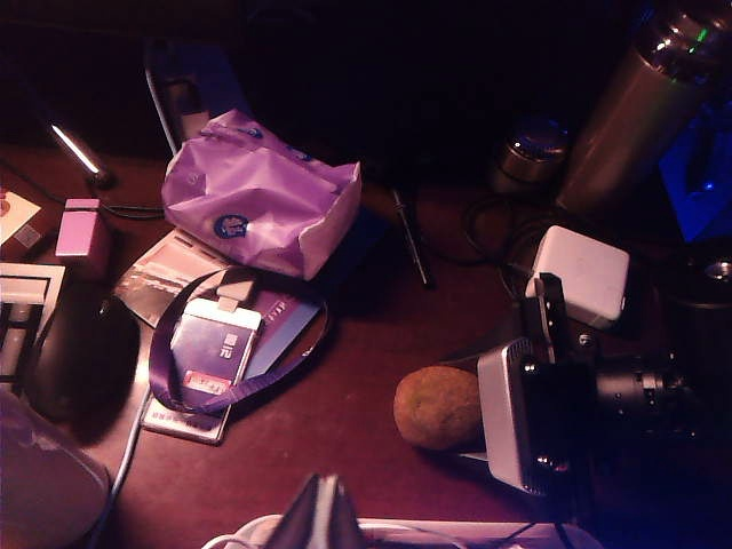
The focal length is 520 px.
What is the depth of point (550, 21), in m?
0.711
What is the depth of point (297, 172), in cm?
40.0
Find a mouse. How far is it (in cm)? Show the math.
Location: (80, 368)
Edge pixels: (41, 334), (132, 380)
Apparent size = sqrt((132 - 41)^2 + (380 - 334)^2) = 102 px
Real size: about 7.2 cm
Distance from the camera = focal length * real size / apparent size = 520 * 7.2 / 102 = 36.7 cm
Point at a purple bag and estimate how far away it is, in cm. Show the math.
Location: (276, 208)
Edge pixels: (173, 158), (345, 233)
Apparent size = sqrt((345 - 173)^2 + (233 - 158)^2) = 188 px
Real size: about 14.6 cm
Distance from the camera = focal length * real size / apparent size = 520 * 14.6 / 188 = 40.4 cm
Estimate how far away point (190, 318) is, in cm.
41.8
